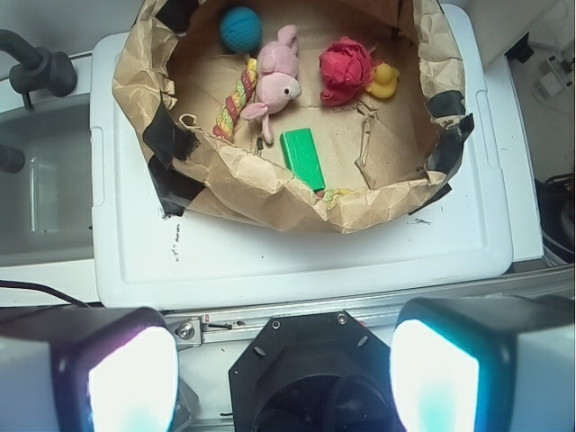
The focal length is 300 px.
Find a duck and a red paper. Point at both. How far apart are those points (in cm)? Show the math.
Duck: pixel (385, 83), depth ≈ 27.9 cm
Red paper: pixel (346, 70), depth ≈ 25.2 cm
Offset in the image plane ≈ 4.5 cm
Depth offset = 27.9 - 25.2 = 2.7 cm
Total distance = √(offset in the image plane² + depth offset²) = √(4.5² + 2.7²) = 5.2 cm
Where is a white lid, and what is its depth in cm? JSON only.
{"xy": [297, 256], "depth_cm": 28.6}
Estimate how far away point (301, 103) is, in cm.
30.0
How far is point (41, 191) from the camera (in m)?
0.296
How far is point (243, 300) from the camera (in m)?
0.282
